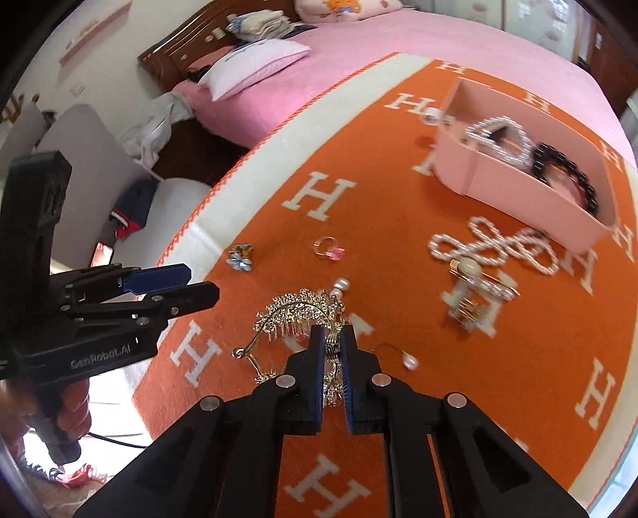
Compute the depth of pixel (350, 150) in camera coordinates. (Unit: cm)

I'd say 21.2 cm.

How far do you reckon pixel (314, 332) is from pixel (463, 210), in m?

They're about 0.144 m apart.

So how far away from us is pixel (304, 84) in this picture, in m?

0.536 m, roughly.

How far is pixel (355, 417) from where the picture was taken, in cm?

It's 6.6 cm away.

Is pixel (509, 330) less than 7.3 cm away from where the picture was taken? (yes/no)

No

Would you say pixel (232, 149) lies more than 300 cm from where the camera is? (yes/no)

No

